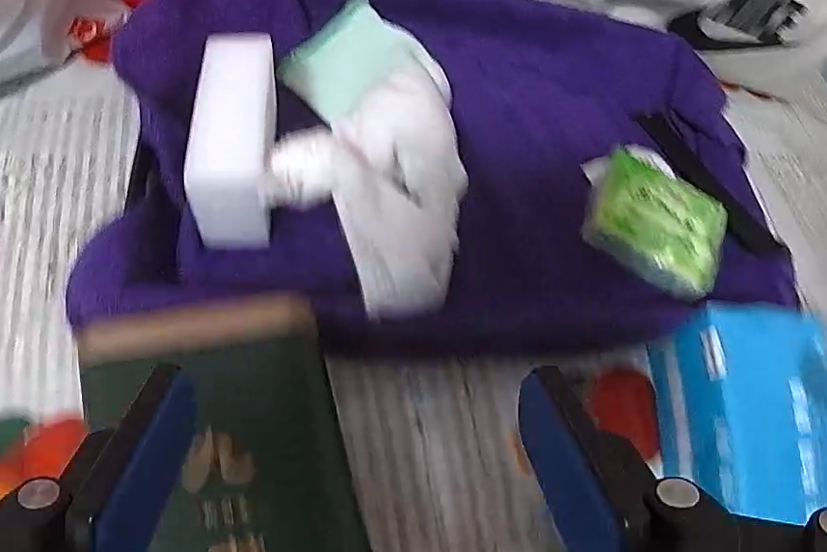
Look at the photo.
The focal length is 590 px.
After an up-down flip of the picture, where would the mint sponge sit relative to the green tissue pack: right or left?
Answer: left
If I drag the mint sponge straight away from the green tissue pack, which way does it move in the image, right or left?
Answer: left
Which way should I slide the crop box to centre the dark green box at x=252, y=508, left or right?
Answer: left
